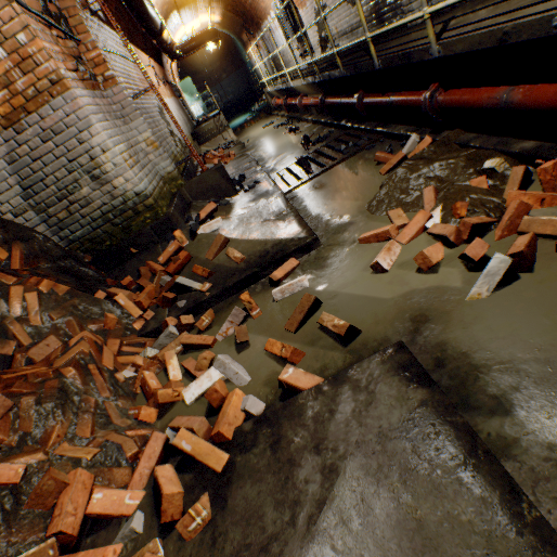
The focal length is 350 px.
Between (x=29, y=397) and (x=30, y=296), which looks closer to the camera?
(x=29, y=397)

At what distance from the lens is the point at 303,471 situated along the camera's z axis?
4.80ft

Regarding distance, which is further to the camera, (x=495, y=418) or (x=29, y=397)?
(x=29, y=397)

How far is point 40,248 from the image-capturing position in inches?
161

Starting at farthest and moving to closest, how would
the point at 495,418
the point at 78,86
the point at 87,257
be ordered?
the point at 87,257, the point at 78,86, the point at 495,418

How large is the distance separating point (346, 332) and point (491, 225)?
4.16 ft

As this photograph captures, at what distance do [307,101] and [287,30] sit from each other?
3809 mm

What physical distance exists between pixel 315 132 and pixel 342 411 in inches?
277

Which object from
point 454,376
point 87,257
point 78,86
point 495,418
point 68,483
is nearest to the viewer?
point 495,418

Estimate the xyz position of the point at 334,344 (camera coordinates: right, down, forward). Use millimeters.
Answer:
(359, 423, 2214)

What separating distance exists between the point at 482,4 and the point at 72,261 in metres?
5.33

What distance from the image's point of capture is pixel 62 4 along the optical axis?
172 inches

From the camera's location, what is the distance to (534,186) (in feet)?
8.19

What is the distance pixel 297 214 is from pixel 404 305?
207 cm

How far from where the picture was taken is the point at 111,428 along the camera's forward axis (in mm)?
2348

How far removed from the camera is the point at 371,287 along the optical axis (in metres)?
2.48

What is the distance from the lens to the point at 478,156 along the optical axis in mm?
3028

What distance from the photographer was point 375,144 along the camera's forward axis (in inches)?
196

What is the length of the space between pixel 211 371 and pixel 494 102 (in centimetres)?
307

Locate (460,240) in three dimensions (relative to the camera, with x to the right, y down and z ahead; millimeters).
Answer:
(1246, -262, 2373)

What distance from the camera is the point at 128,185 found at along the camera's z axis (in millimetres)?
4181

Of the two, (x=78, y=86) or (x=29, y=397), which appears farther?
(x=78, y=86)

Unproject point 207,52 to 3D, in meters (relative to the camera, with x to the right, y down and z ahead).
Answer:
(-4.95, -15.75, 24.63)
